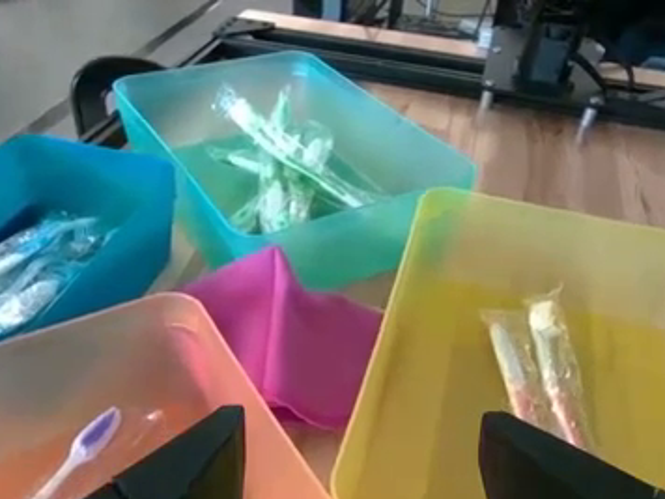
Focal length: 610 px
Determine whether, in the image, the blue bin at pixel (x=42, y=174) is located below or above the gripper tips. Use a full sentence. In the image, the blue bin at pixel (x=42, y=174) is above the gripper tips.
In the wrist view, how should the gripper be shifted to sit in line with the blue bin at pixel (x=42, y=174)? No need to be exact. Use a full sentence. Lining the jaws up with the blue bin at pixel (x=42, y=174) requires a translation of 20cm to the left and 2cm up.
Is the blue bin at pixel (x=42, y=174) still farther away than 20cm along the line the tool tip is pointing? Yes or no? yes
